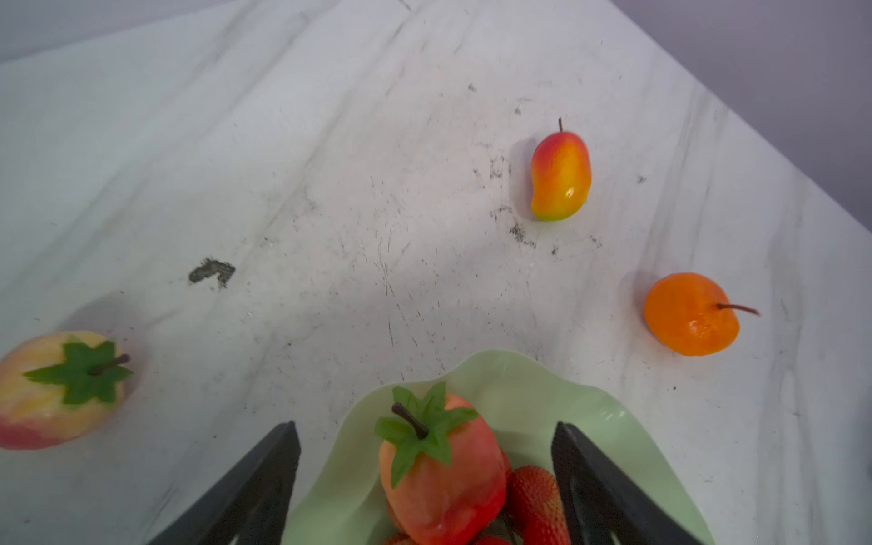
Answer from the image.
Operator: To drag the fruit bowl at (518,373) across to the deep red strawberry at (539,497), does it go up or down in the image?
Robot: down
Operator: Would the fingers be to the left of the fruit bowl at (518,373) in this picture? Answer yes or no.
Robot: yes
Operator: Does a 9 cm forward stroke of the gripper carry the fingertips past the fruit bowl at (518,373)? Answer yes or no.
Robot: yes
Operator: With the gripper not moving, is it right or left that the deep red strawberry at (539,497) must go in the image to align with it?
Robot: left
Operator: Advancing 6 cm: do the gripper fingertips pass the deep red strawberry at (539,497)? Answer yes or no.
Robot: yes
